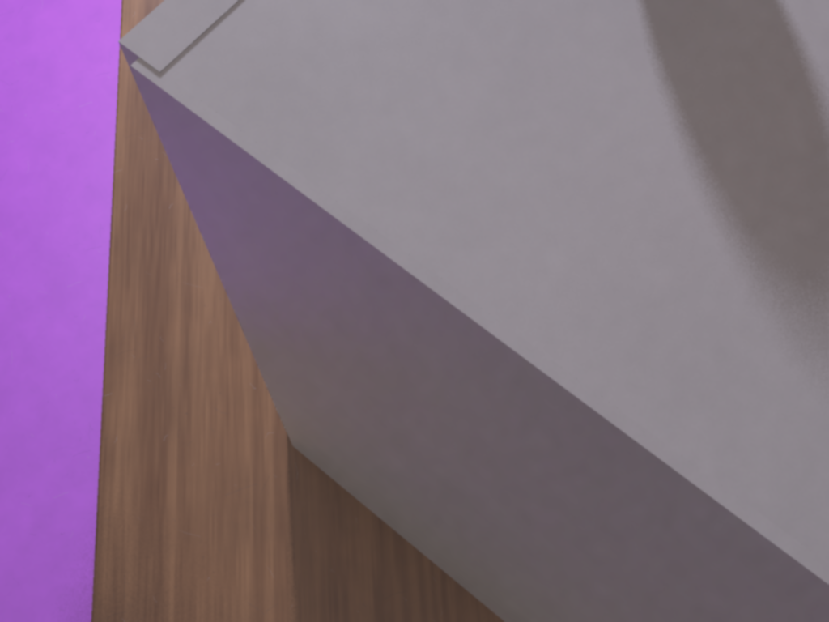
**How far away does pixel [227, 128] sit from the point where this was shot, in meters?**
0.285 m.

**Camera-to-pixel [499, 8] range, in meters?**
0.301 m.

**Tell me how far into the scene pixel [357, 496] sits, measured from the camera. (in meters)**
0.635 m.

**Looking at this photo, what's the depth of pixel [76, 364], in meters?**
1.562 m.

